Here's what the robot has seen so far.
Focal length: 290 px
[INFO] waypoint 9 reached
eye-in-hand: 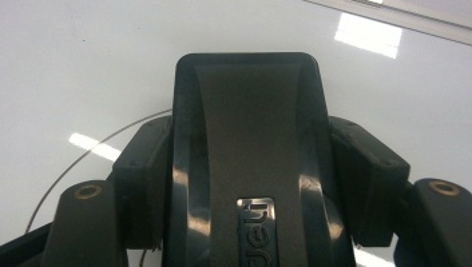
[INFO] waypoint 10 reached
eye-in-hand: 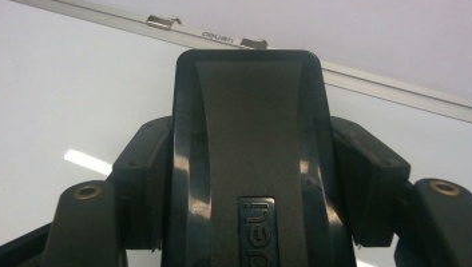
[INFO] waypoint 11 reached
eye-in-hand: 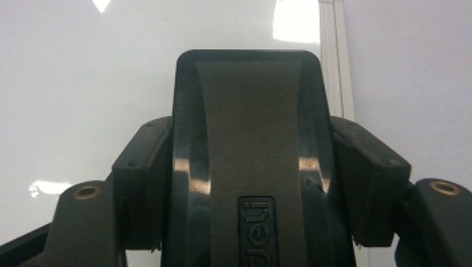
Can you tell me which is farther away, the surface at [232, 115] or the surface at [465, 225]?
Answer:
The surface at [232, 115]
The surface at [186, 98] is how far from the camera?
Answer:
0.091m
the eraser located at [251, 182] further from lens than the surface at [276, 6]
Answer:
No
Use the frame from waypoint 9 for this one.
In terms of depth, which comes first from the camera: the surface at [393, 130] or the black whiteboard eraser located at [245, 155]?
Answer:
The black whiteboard eraser located at [245, 155]
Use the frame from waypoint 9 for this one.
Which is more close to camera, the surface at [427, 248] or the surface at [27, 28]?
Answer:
The surface at [427, 248]
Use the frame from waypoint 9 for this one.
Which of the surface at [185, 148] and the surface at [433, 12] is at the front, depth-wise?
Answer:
The surface at [185, 148]
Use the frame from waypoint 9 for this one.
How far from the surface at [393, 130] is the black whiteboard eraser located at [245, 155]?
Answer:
0.079m
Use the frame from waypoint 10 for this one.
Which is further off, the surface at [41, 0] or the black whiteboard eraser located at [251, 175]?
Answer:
The surface at [41, 0]
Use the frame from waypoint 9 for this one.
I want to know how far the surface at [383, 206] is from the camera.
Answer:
0.072m
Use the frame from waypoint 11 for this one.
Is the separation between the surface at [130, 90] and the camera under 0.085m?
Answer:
No
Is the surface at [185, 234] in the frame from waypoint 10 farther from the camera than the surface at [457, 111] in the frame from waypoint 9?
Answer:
No
